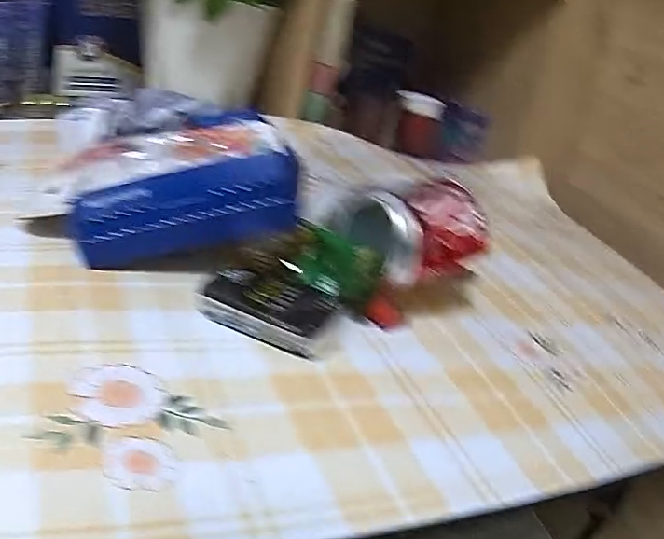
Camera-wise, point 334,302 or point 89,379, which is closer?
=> Point 89,379
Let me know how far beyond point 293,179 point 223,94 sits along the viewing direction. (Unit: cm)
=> About 40.8 cm
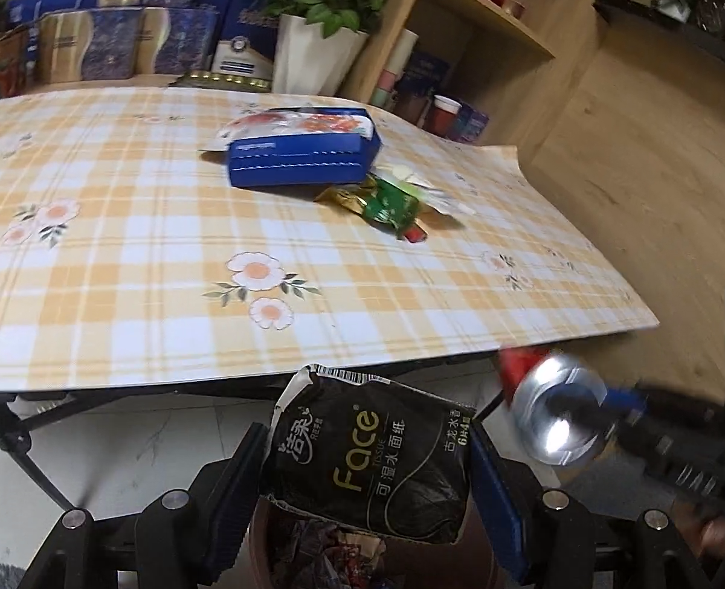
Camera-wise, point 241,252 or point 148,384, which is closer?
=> Point 148,384
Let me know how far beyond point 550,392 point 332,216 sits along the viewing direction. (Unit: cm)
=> About 15.5 cm
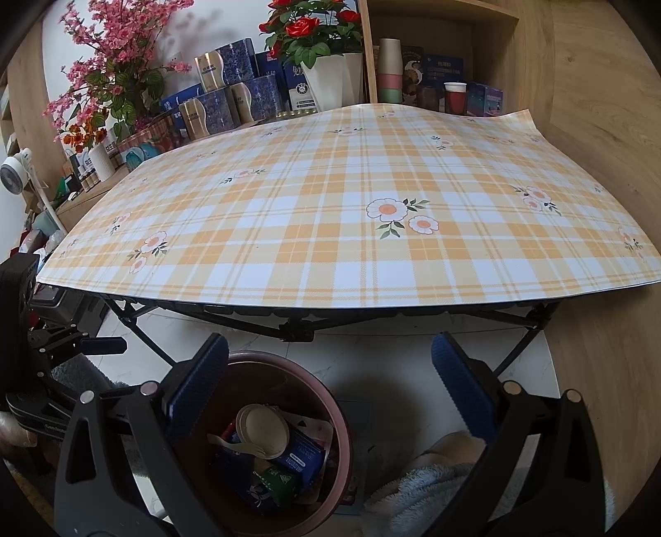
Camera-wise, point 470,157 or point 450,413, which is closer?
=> Point 470,157
